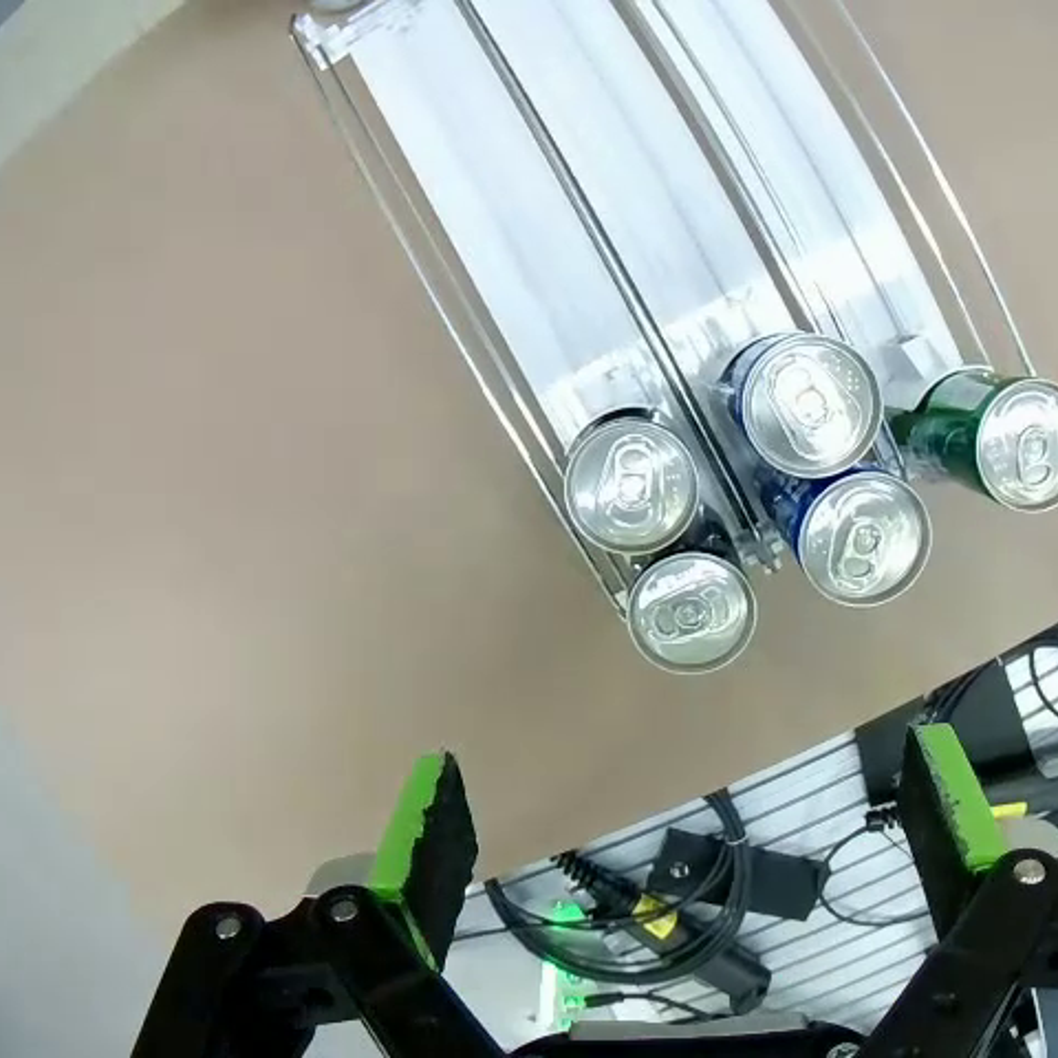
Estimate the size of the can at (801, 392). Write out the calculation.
Physical size ≈ 5.5 cm
Edges: (768, 338), (849, 467)
Apparent size = √((849 - 768)² + (467 - 338)²) = 152 px
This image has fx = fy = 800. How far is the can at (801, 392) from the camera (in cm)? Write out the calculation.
Distance from the camera = focal length · physical size / apparent size = 800 · 5.5 / 152 = 28.9 cm
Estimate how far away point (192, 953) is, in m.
0.087
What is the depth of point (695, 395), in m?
0.410
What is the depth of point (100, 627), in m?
0.462
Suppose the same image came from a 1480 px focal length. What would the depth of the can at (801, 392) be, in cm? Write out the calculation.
Distance from the camera = focal length · physical size / apparent size = 1480 · 5.5 / 152 = 53.6 cm
